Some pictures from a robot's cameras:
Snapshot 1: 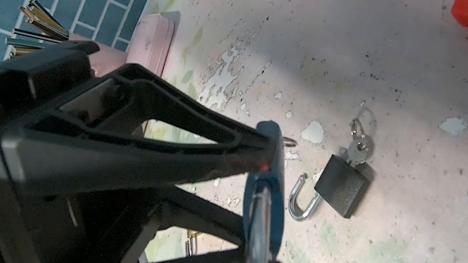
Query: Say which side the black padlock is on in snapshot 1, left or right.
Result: Right.
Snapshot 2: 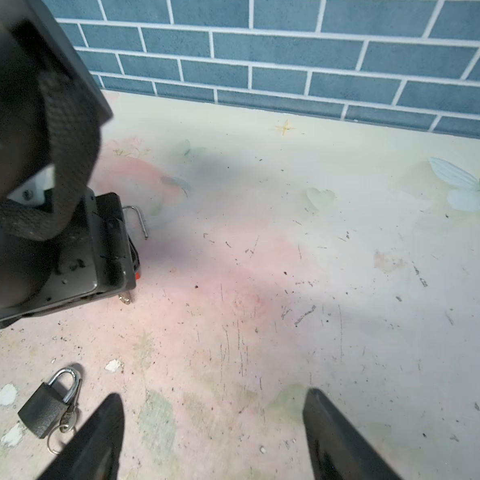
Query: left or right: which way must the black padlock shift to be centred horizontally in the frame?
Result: Right.
